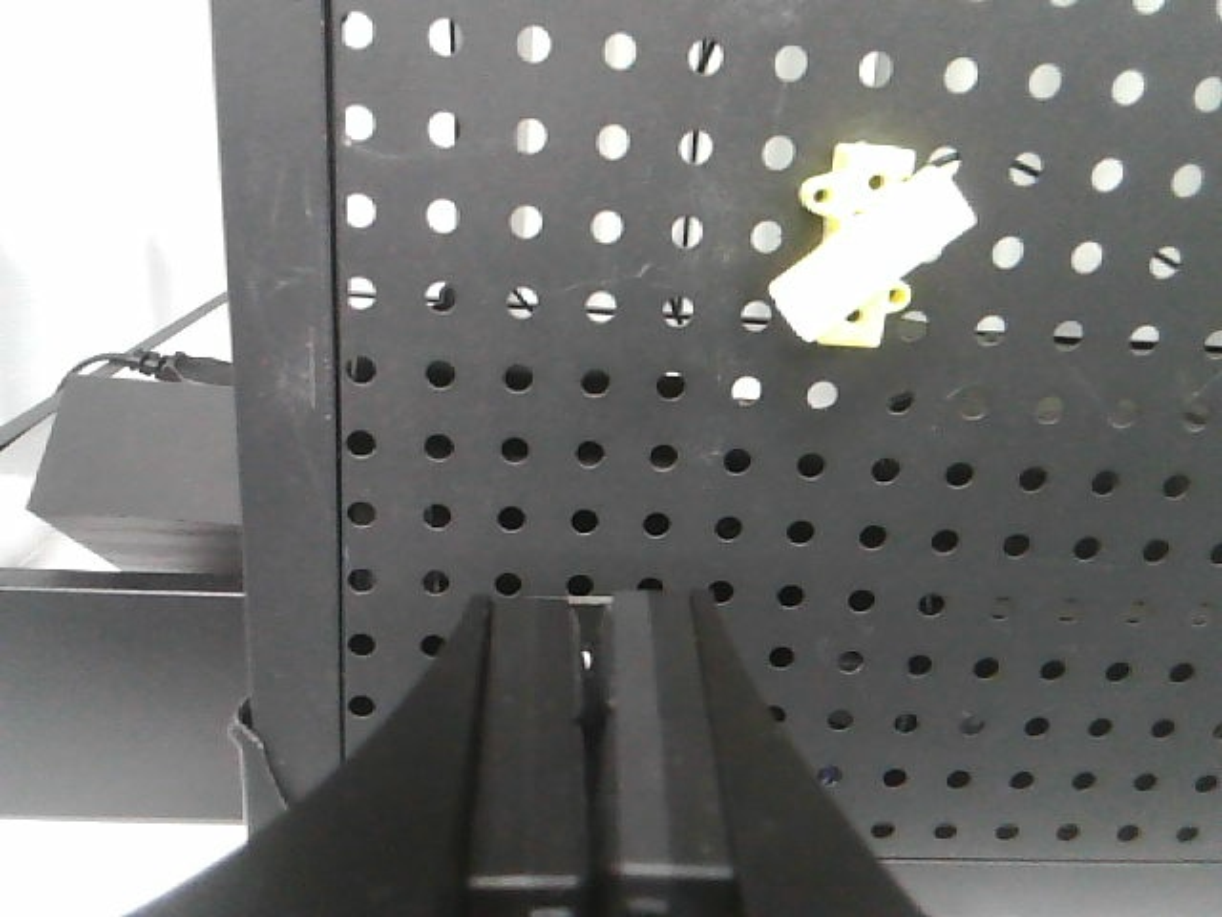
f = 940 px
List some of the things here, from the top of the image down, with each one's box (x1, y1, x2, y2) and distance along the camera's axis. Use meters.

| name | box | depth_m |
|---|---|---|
| black perforated metal panel | [332, 0, 1222, 860] | 0.200 |
| yellow plastic part | [800, 143, 916, 348] | 0.170 |
| dark gray box | [29, 376, 241, 575] | 0.235 |

